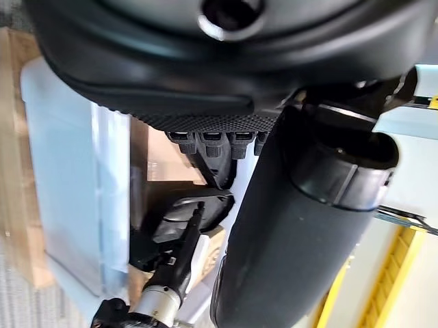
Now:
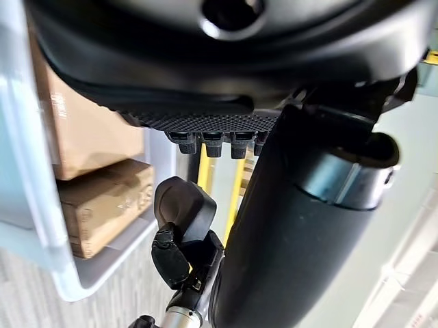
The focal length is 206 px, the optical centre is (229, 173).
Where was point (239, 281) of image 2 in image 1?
on the gripper
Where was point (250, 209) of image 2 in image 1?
on the gripper
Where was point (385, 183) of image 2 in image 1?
on the gripper
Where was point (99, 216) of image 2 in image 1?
hidden
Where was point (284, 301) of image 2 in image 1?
moved
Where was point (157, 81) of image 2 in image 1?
on the gripper
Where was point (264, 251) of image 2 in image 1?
on the gripper
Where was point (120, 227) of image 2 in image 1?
hidden
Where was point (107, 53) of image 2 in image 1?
on the gripper
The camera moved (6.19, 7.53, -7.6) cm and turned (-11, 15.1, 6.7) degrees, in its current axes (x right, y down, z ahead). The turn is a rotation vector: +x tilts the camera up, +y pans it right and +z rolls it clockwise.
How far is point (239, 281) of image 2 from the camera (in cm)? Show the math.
Same point in image 1: it moves with the camera, so can't triangulate
Estimated depth ≈ 9.1 cm
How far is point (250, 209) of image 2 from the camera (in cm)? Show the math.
Same point in image 1: it moves with the camera, so can't triangulate
Estimated depth ≈ 7.9 cm
